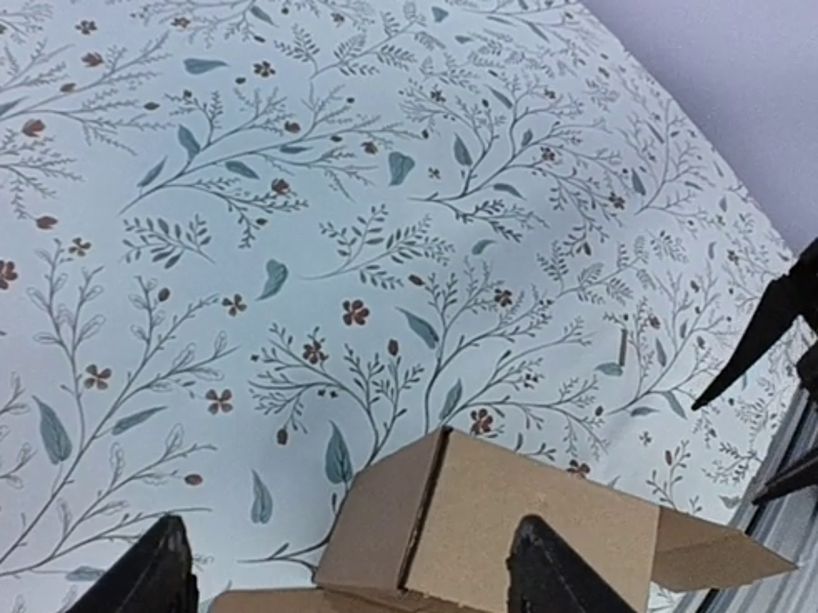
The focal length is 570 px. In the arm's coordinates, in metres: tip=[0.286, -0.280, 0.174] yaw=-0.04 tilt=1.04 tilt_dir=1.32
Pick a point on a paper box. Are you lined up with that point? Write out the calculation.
Paper box: pixel (430, 515)
Where the gripper would land, going straight down: (228, 563)
Error right in the picture ≈ 0.053 m
Error up in the picture ≈ 0.016 m
Picture right, in the arm's axes = (cos(yaw), sin(yaw)) = (cos(-0.04), sin(-0.04)) = (0.999, -0.040)
Picture up, in the arm's axes = (-sin(yaw), cos(yaw)) = (0.040, 0.999)
Move = error right × picture right + error up × picture up = 0.053 × (0.999, -0.040) + 0.016 × (0.040, 0.999) = (0.054, 0.014) m
Target = tip + move = (0.286, -0.280) + (0.054, 0.014) = (0.340, -0.266) m
Length of the move = √(0.054² + 0.014²) = 0.056 m
Lined up (within 0.02 m)? 0.056 ≥ 0.02, so no
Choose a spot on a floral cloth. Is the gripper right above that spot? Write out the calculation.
Floral cloth: pixel (212, 210)
Where the gripper would land, going straight down: (228, 563)
Error right in the picture ≈ -0.028 m
Error up in the picture ≈ 0.193 m
Picture right, in the arm's axes = (cos(yaw), sin(yaw)) = (cos(-0.04), sin(-0.04)) = (0.999, -0.040)
Picture up, in the arm's axes = (-sin(yaw), cos(yaw)) = (0.040, 0.999)
Move = error right × picture right + error up × picture up = -0.028 × (0.999, -0.040) + 0.193 × (0.040, 0.999) = (-0.020, 0.194) m
Target = tip + move = (0.286, -0.280) + (-0.020, 0.194) = (0.266, -0.086) m
Length of the move = √((-0.020)² + 0.194²) = 0.195 m
Lined up (within 0.02 m)? 0.195 ≥ 0.02, so no
